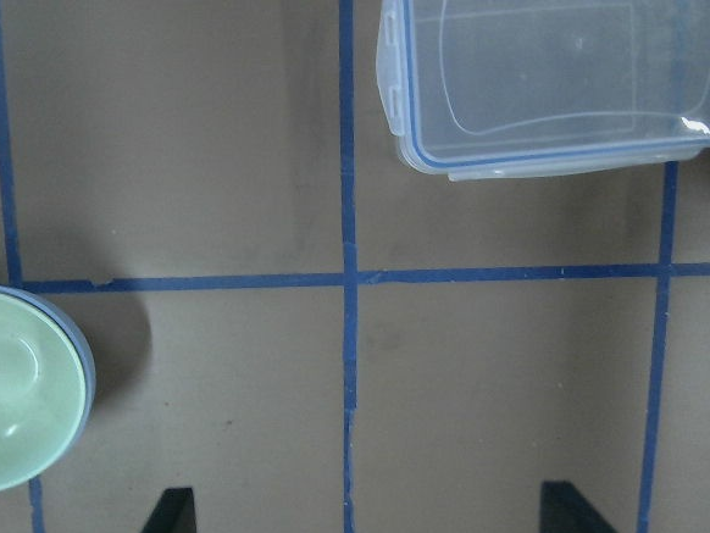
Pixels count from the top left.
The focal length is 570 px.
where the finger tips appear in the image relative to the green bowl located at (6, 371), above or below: below
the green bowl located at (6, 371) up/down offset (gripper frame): down by 2.9 cm
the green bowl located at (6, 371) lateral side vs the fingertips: left
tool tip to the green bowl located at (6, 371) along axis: 25.5 cm
